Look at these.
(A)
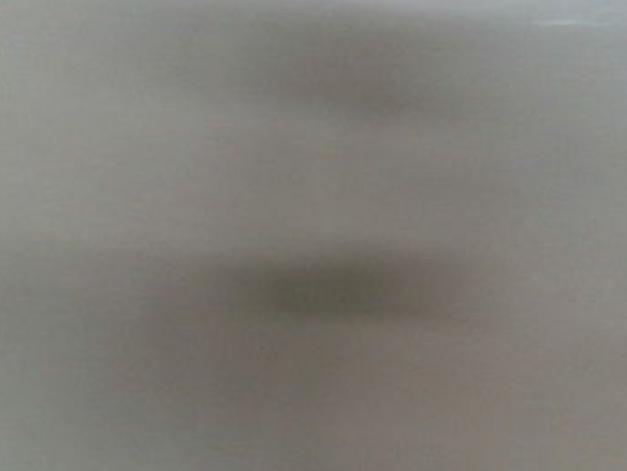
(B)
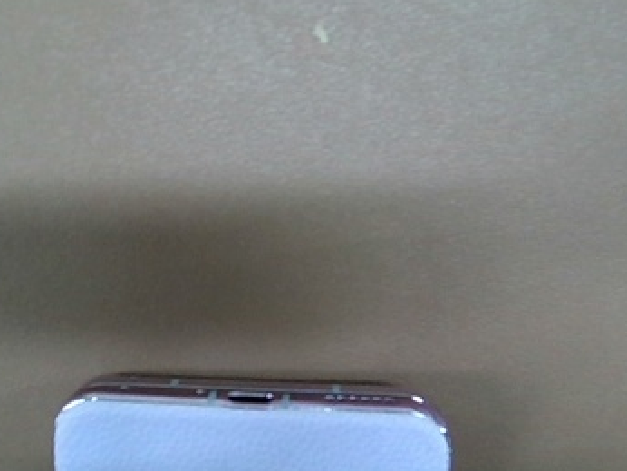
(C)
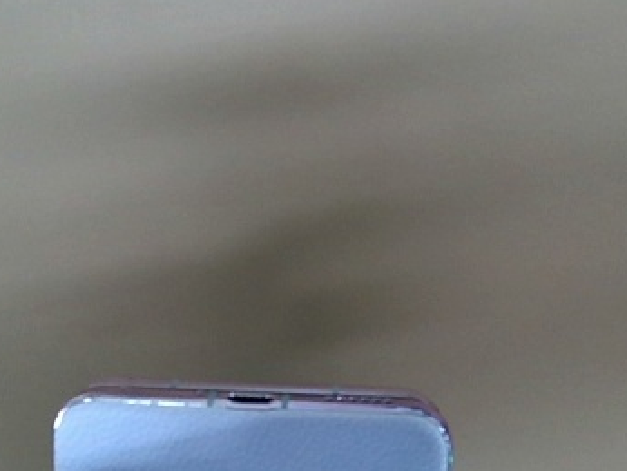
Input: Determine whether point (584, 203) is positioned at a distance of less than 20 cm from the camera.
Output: No
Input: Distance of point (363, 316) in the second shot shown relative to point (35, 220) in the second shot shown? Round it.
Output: Around 7 cm, point to point.
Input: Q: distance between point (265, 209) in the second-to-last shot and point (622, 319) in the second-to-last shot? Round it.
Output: About 7 cm, straight-line.
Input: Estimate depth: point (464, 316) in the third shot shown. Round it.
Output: Around 35 cm.
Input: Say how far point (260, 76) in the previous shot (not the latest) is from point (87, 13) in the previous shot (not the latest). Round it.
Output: The distance is about 3 cm.
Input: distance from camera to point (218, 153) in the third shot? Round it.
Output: Looks like 32 cm.
